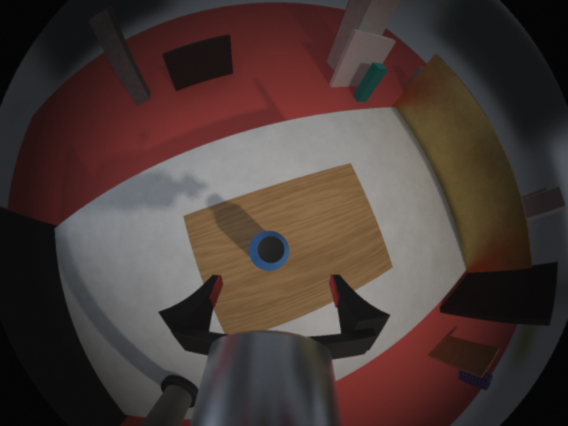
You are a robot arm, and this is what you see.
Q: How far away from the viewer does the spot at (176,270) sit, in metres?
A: The camera is 0.304 metres from the spot at (176,270).
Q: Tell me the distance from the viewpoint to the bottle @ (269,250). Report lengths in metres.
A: 0.204 metres from the camera.
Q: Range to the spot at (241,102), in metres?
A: Its depth is about 1.332 metres.
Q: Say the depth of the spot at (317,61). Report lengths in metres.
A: 1.606 metres.
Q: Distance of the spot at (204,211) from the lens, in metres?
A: Estimated at 0.336 metres.
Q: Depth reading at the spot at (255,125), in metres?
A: Depth: 1.292 metres.
